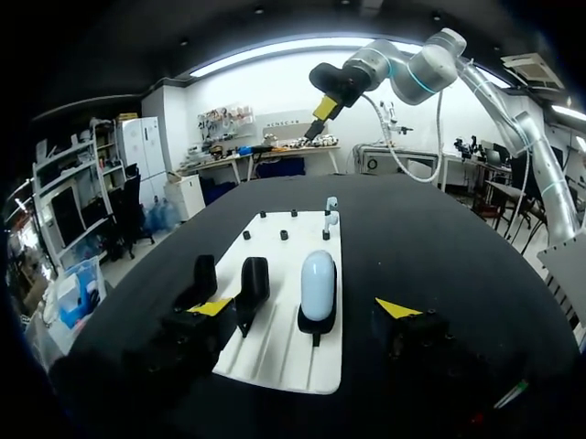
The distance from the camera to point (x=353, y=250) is 0.26 m.
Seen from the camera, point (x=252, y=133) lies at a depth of 2.90 m.
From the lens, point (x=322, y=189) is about 0.53 m away.
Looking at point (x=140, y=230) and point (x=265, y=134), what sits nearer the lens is point (x=140, y=230).
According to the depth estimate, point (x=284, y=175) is 2.82 m from the camera.
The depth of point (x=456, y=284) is 0.17 m.
